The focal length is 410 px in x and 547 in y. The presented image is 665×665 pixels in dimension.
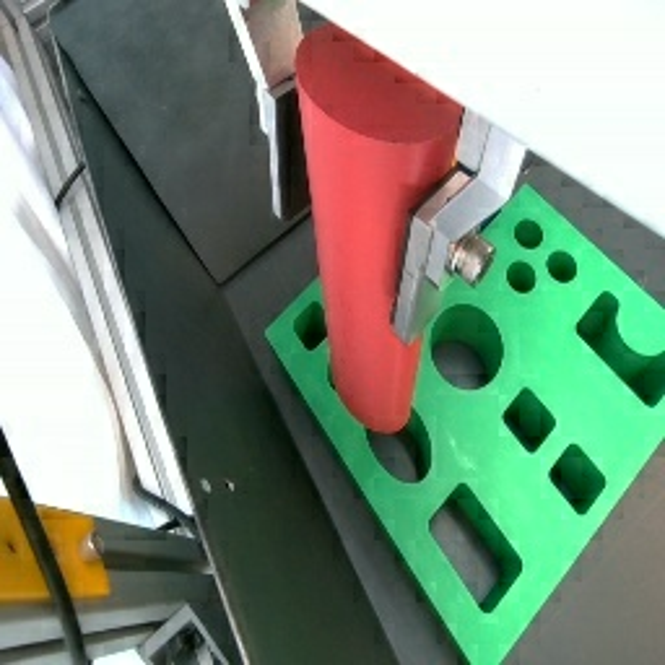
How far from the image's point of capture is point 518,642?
27.8 cm

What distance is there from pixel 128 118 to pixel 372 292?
0.295 metres

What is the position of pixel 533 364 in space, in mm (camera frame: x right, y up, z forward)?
(150, -16, 290)

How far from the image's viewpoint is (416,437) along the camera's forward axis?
319mm

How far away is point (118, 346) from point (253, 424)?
0.663 ft

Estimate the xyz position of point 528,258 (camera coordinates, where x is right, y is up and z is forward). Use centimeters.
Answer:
(16.0, 4.5, 31.8)

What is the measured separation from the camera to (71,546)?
179 mm

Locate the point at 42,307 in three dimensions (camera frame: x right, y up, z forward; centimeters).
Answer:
(-27.9, 2.0, 39.8)

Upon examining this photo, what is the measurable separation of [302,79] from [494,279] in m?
0.239

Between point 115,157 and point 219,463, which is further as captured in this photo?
point 115,157

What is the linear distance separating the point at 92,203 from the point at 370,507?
427mm

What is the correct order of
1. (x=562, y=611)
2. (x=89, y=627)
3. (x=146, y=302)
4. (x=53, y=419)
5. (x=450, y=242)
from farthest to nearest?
(x=53, y=419)
(x=562, y=611)
(x=146, y=302)
(x=89, y=627)
(x=450, y=242)

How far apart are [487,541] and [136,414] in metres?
0.321

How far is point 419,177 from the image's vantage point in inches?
4.76

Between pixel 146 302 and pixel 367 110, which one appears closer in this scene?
pixel 367 110

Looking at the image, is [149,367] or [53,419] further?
[53,419]

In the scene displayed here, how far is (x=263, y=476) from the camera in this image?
27.2cm

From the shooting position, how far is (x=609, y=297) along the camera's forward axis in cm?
30.2

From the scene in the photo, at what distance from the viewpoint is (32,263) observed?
41.8cm

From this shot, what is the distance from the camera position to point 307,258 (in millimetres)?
405

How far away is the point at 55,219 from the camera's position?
0.474 m

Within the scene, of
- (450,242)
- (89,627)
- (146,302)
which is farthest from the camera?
(146,302)

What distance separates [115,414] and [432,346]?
0.301m
